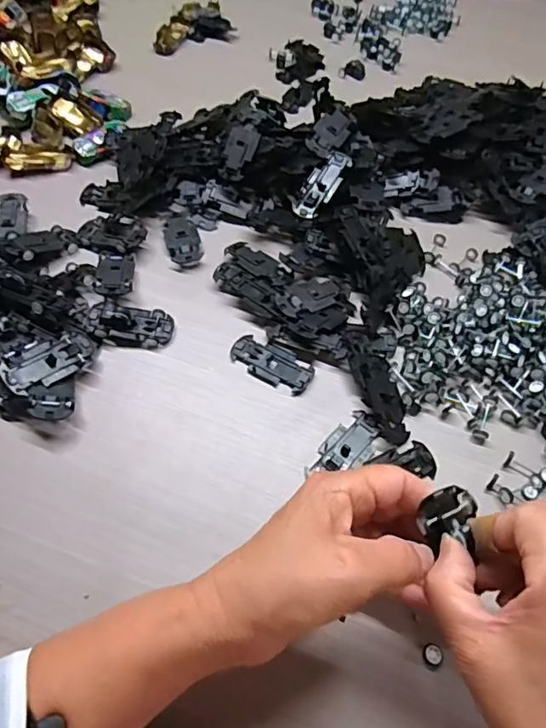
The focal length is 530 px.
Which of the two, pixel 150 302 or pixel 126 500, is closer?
pixel 126 500

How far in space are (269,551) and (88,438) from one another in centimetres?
18.2

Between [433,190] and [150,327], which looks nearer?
[150,327]

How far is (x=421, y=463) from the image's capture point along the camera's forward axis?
359 mm

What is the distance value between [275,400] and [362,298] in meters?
0.119

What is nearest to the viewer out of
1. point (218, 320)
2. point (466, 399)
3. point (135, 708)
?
point (135, 708)

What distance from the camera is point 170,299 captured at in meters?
0.438

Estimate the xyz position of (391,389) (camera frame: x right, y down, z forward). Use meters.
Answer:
(0.084, 0.018, 0.377)

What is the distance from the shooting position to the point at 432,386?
0.380 metres

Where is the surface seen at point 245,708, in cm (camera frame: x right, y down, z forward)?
(-1.5, 18.1, 28.0)

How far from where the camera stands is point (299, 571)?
9.13 inches

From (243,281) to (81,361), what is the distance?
0.140m

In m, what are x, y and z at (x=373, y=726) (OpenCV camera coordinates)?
(0.053, 0.189, 0.278)

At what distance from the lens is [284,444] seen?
369 millimetres

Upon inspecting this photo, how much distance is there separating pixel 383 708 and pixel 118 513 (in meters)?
0.189

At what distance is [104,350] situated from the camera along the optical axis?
0.406 metres

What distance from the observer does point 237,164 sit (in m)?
0.467

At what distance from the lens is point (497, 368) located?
0.398 meters

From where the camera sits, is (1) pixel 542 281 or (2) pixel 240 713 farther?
(1) pixel 542 281

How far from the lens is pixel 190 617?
0.765 feet

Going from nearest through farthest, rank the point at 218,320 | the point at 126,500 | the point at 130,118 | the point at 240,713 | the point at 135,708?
the point at 135,708 < the point at 240,713 < the point at 126,500 < the point at 218,320 < the point at 130,118

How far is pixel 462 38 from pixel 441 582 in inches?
27.99

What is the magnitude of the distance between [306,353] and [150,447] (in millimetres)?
133
